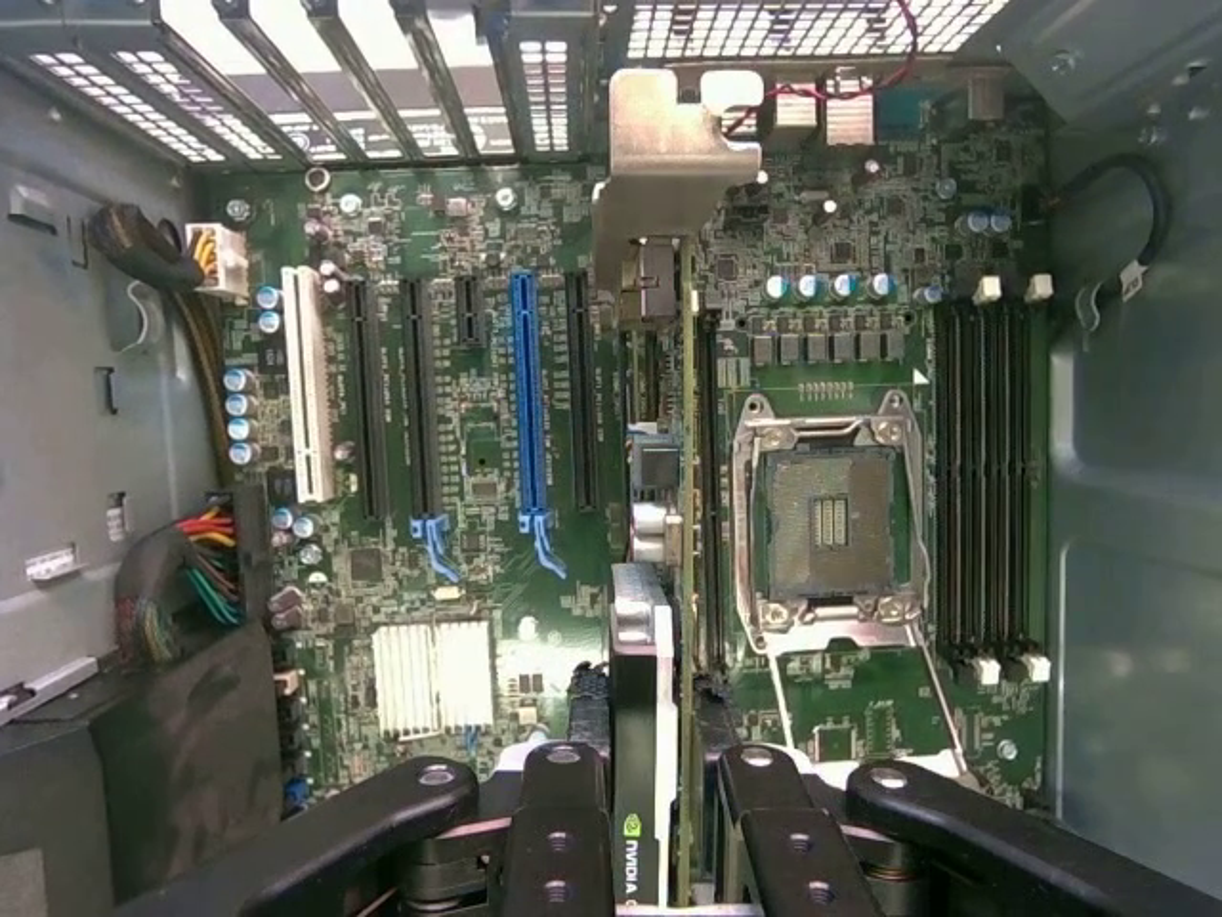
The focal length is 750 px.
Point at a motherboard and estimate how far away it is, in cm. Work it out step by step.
Pixel: (468, 486)
Opposite edges: (231, 451), (1045, 451)
Size in the image = 1045 - 231 = 814 px
True size ≈ 31.5 cm
Distance from the camera = focal length * true size / size in the image = 750 * 31.5 / 814 = 29.0 cm
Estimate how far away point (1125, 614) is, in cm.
26.3
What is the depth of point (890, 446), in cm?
29.4
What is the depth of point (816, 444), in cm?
29.3
